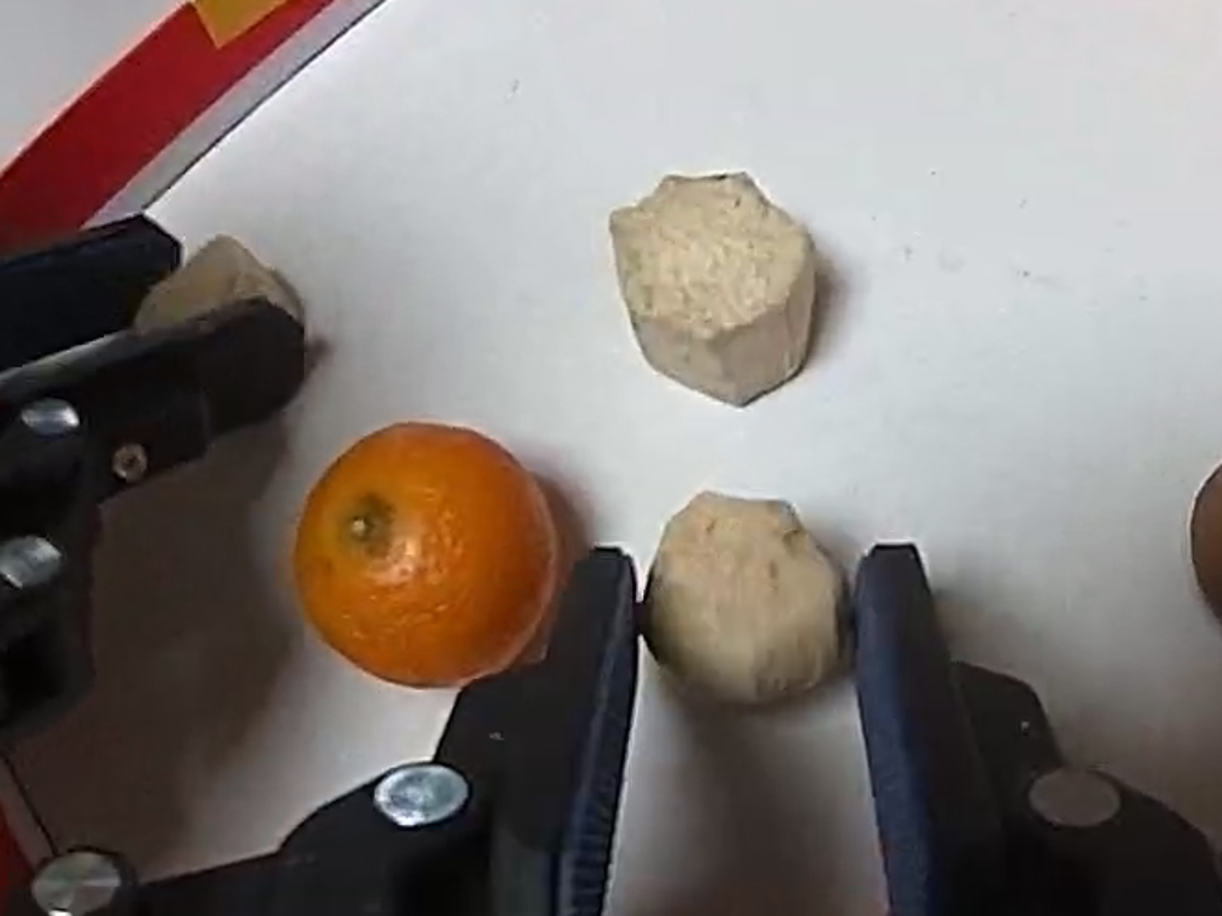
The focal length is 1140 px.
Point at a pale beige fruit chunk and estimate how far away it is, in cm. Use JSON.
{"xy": [712, 269], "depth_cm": 14.2}
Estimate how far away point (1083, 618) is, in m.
0.13
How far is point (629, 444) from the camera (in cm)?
15.3
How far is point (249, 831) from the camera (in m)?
0.13
